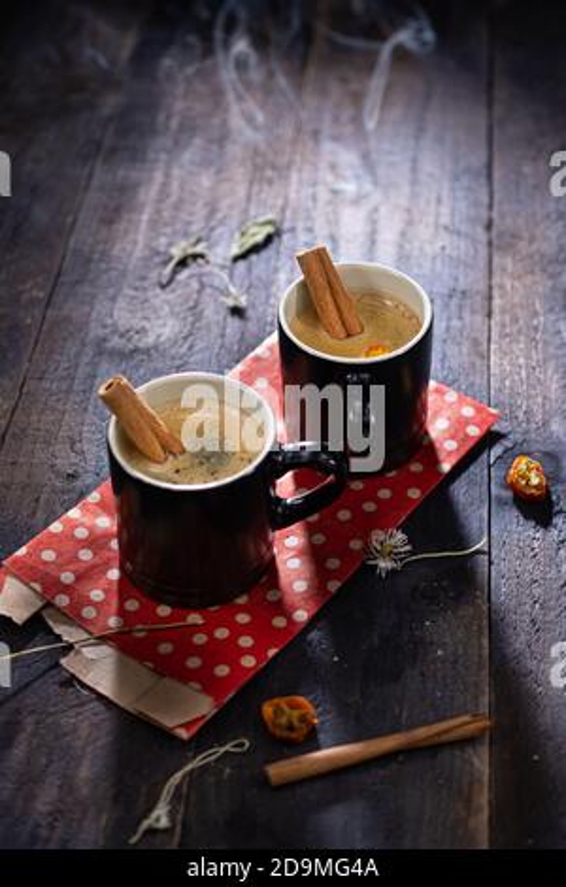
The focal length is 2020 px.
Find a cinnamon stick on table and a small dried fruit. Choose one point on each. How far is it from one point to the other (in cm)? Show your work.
Cinnamon stick on table: pixel (376, 748), depth ≈ 91.2 cm
Small dried fruit: pixel (289, 718), depth ≈ 91.6 cm
Gap across the image ≈ 4.1 cm
Depth gap = 91.6 − 91.2 = 0.4 cm
Straight-line distance = √(gap across the image² + depth gap²) = √(4.1² + 0.4²) = 4.1 cm
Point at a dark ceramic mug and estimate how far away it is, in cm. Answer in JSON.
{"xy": [210, 514], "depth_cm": 92.7}
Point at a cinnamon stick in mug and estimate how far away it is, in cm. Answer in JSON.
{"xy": [329, 293], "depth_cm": 101.7}
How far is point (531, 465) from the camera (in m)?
1.033
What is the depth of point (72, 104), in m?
1.296
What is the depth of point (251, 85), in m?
1.312
